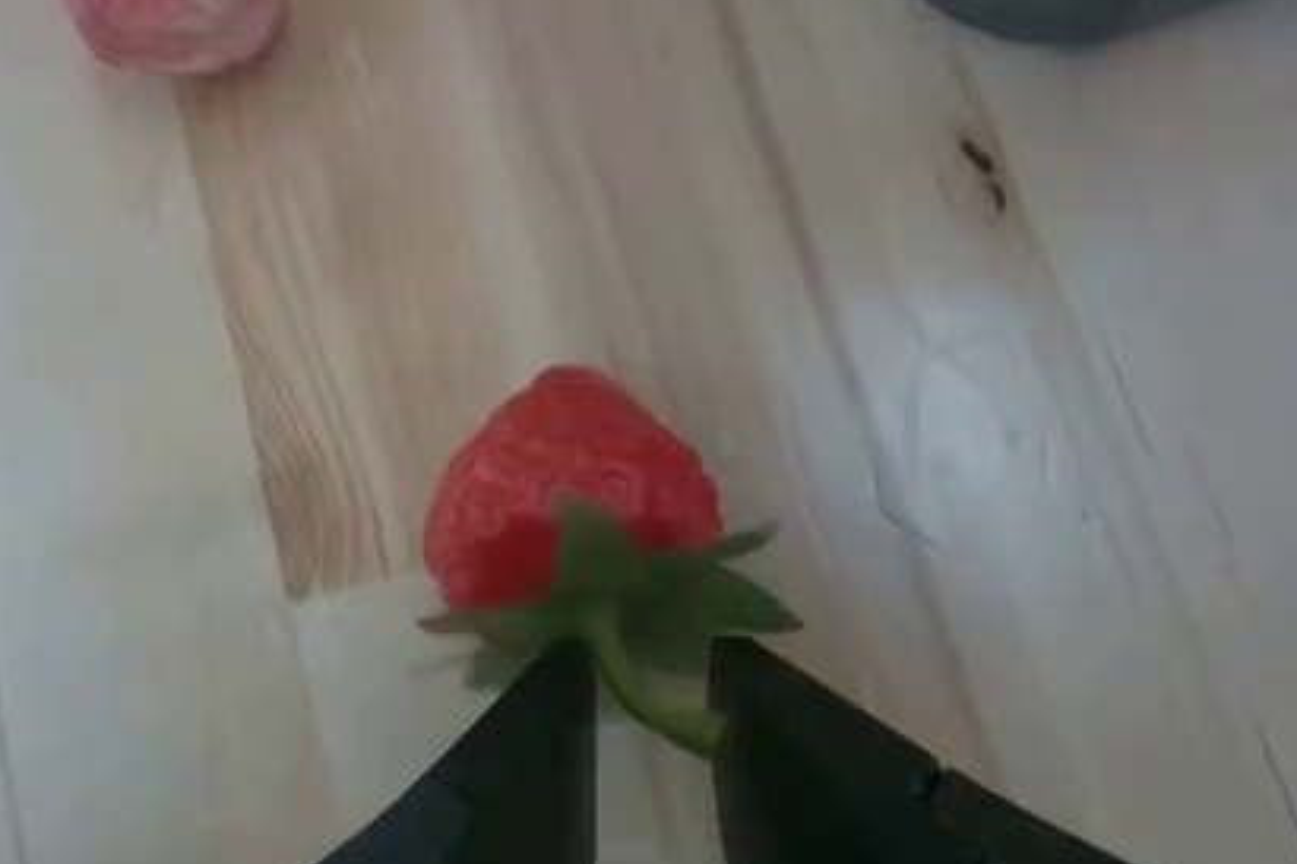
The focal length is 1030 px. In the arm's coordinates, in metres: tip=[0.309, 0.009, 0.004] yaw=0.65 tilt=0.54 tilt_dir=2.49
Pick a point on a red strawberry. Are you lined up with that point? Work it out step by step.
Red strawberry: pixel (558, 492)
Spot straight below the gripper: (657, 675)
Error right in the picture ≈ -0.010 m
Error up in the picture ≈ 0.020 m
Picture right, in the arm's axes = (cos(yaw), sin(yaw)) = (cos(0.65), sin(0.65)) = (0.796, 0.605)
Picture up, in the arm's axes = (-sin(yaw), cos(yaw)) = (-0.605, 0.796)
Move = error right * picture right + error up * picture up = -0.010 * (0.796, 0.605) + 0.020 * (-0.605, 0.796) = (-0.020, 0.010) m
New position = tip + move = (0.309, 0.009) + (-0.020, 0.010) = (0.289, 0.019) m
Length of the move = sqrt((-0.020)^2 + 0.010^2) = 0.022 m
Lined up (within 0.02 m)? 0.022 >= 0.02, so no
